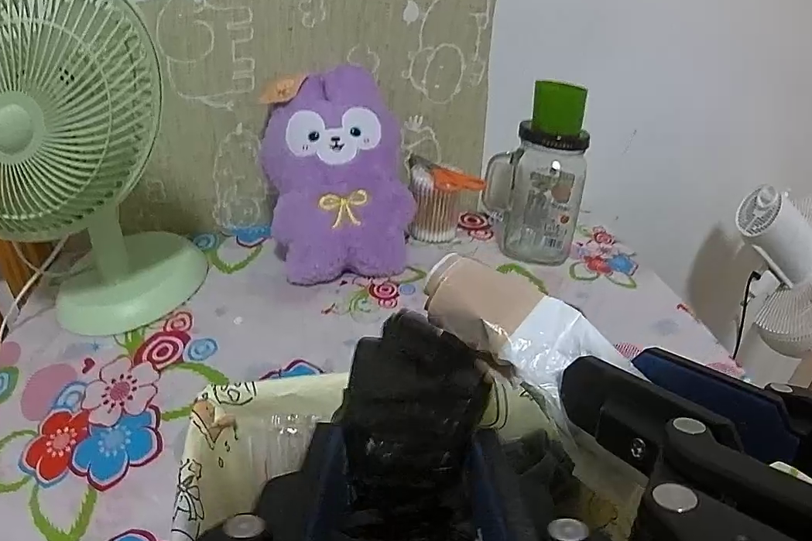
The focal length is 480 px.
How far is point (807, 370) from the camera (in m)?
0.951
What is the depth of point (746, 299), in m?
0.586
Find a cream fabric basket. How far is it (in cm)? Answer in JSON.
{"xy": [210, 456], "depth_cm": 18.5}
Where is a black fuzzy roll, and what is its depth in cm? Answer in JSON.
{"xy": [408, 471], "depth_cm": 10.8}
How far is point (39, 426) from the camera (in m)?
0.286
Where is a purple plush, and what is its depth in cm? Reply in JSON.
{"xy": [336, 177], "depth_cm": 41.4}
